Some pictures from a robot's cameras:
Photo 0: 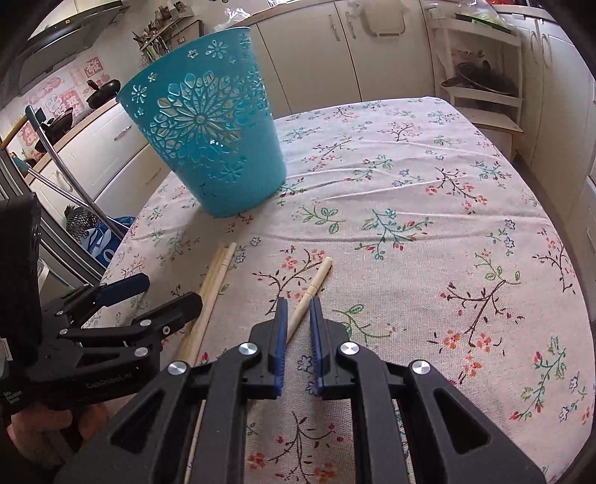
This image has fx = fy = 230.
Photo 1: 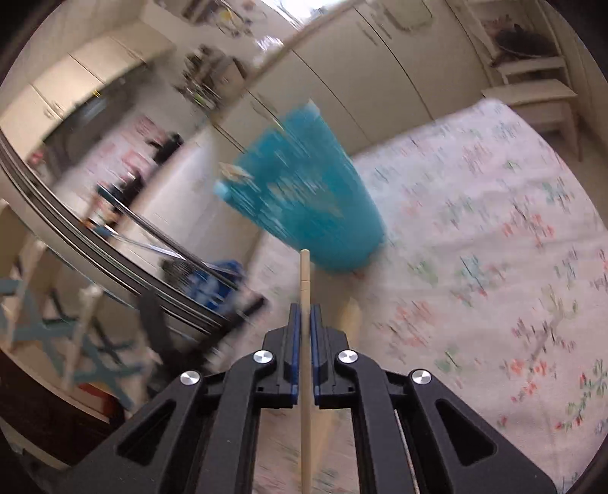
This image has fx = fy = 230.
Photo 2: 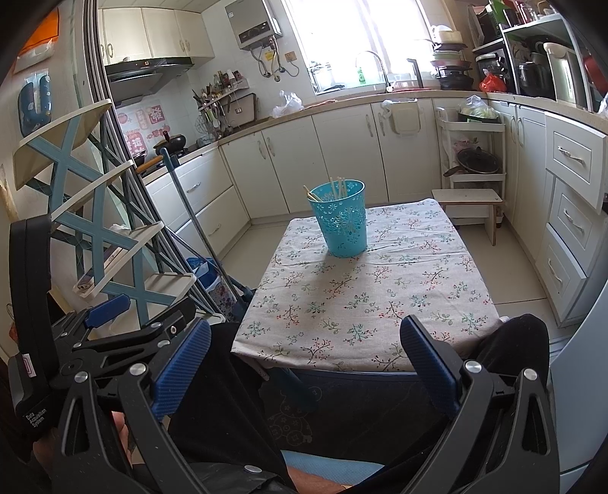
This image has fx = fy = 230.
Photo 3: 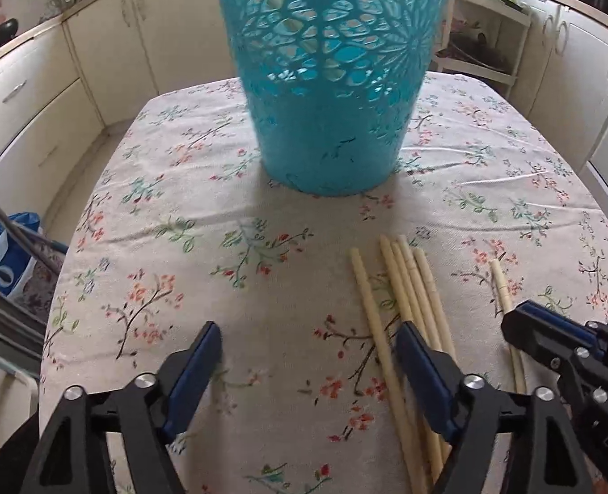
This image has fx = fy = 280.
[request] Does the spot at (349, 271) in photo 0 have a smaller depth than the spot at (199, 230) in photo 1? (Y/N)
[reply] Y
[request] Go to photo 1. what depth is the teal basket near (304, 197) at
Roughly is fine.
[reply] 194 mm
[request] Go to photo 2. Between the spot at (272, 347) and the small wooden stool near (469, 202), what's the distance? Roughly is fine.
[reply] 1092 mm
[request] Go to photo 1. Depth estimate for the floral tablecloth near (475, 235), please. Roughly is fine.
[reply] 176 mm
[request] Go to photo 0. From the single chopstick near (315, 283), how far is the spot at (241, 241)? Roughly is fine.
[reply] 82 mm
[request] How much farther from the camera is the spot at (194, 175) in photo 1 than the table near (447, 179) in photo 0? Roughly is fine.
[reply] 1036 mm
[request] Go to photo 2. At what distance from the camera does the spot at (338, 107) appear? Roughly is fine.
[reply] 1195 mm
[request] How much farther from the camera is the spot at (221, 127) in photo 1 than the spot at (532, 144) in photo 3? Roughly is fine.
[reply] 1108 mm
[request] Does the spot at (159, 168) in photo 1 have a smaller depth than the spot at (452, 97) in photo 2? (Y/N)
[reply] N
